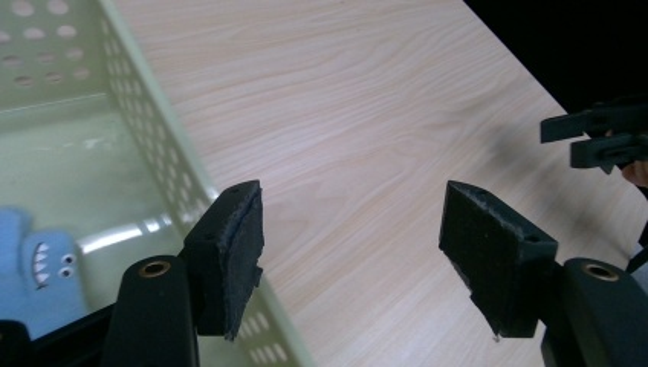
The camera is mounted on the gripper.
1. How far away from the viewer does the spot at column 240, row 107 sit?
[1] 27.7 cm
[2] 9.4 cm
[3] 19.3 cm
[4] 13.5 cm
[1] 27.7 cm
2. How much farther than the spot at column 165, row 217 is the spot at column 410, row 225 from the camera?
[1] 3.1 cm
[2] 4.7 cm
[3] 7.2 cm
[4] 10.9 cm
[3] 7.2 cm
3. Would the spot at column 443, row 51 be more than 30 cm from the camera in this shot?
[1] No
[2] Yes
[2] Yes
4. With the spot at column 497, row 250 as zero, what's the depth of the spot at column 439, row 298?
[1] 29.1 cm
[2] 18.7 cm
[2] 18.7 cm
5. Quick check: how far is the spot at column 443, row 51 from the spot at column 165, row 217?
[1] 68.1 cm
[2] 39.0 cm
[2] 39.0 cm
6. distance camera the spot at column 320, row 130
[1] 15.4 cm
[2] 29.7 cm
[2] 29.7 cm
7. Based on this photo, what's the distance between the spot at column 410, row 225 and the spot at column 439, row 298?
[1] 57.9 cm
[2] 27.6 cm
[3] 13.2 cm
[4] 6.3 cm
[4] 6.3 cm
8. Length of the straight line joining the spot at column 320, row 130 and the spot at column 240, row 107?
[1] 3.8 cm
[2] 7.1 cm
[2] 7.1 cm
